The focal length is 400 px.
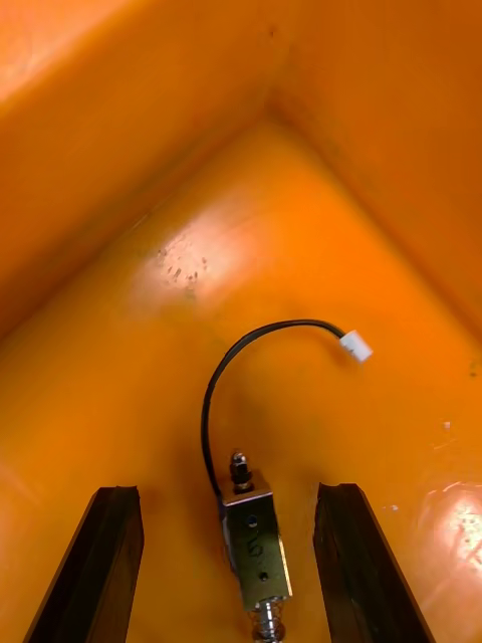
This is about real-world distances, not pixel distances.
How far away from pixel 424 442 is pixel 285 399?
0.159ft

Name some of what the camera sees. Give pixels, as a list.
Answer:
- black cable (211, 386)

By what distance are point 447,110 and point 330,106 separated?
0.03 metres

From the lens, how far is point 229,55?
8.5 centimetres

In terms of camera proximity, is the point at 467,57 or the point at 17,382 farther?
the point at 17,382

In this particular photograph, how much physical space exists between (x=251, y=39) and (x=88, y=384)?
3.92 inches

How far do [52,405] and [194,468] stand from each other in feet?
0.15

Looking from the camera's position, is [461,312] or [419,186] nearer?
[419,186]

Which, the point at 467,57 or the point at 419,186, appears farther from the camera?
the point at 419,186

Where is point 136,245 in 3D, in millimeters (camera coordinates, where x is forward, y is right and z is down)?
(121, -29, -20)

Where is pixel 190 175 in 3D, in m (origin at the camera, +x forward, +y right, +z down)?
(0.124, -0.013, -0.043)

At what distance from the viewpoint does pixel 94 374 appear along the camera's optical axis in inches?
4.64

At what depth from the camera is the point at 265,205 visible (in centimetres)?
12.7

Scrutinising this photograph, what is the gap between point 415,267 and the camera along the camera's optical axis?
0.13 meters

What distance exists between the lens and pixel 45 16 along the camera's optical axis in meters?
0.05

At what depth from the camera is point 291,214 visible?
127 millimetres

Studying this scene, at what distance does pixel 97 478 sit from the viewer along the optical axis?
4.58 inches

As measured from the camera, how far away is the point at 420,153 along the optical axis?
96 millimetres
